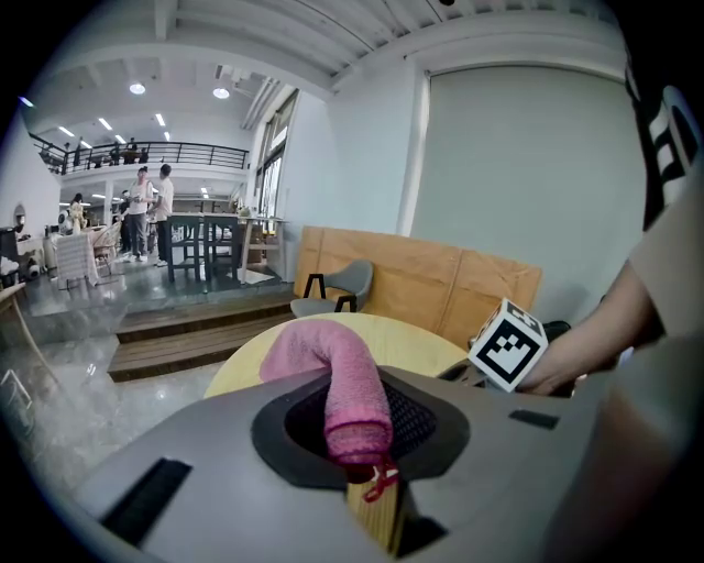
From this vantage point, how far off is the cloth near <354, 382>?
72 millimeters

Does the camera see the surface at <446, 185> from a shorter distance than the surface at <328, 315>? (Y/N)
N

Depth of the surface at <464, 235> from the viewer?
920 millimeters

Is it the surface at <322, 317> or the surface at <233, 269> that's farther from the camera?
the surface at <233, 269>

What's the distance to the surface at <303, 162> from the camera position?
1907 millimeters

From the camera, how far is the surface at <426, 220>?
1083 millimeters

